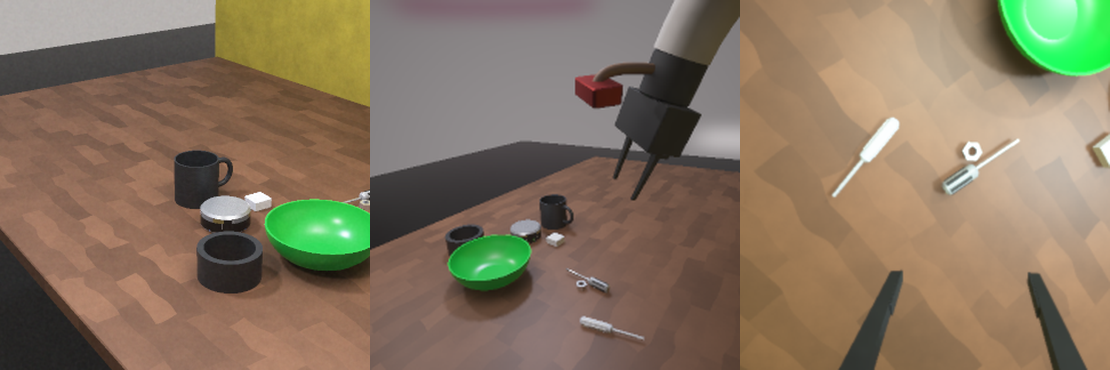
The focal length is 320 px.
(1) what's the gap in depth from the screwdriver at (872, 147) to the spot at pixel (1038, 366)
Roughly is fine.
Solution: ~0.08 meters
(2) what depth is the spot at pixel (777, 227) at
Roughly is fine.
Solution: ~0.36 meters
(3) Give the depth of the spot at pixel (997, 98) relative to the camera. Roughly is fine.
Solution: ~0.37 meters
(4) Measure how far the spot at pixel (1038, 366) and the nut at (975, 155) are from each other. Roughly is fine.
Solution: ~0.30 meters
(5) Distance of the spot at pixel (1049, 165) from the lens? Roughly is fine.
Solution: ~0.39 meters
(6) Guess how far the nut at (975, 155) is from the lens. Roughly is fine.
Solution: ~0.37 meters
(7) Taking the spot at pixel (753, 112) as the reference, how far behind it is the spot at pixel (1105, 353) in depth? Roughly is fine.
Solution: ~0.10 meters
(8) What's the z-distance of the spot at pixel (912, 349) from the camera? Roughly is fine.
Solution: ~0.40 meters
